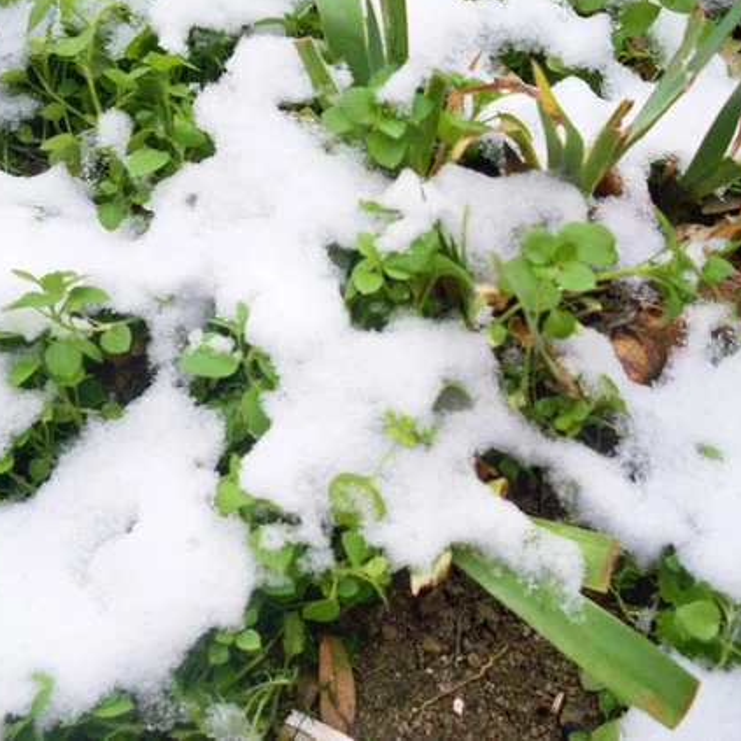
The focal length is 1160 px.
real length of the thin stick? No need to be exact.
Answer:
51 mm.
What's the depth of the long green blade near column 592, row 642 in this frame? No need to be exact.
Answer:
478 mm.
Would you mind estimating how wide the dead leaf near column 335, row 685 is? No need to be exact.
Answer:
16 mm.
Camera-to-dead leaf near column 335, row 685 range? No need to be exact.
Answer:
530 mm.
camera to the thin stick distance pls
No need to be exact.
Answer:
531 mm.
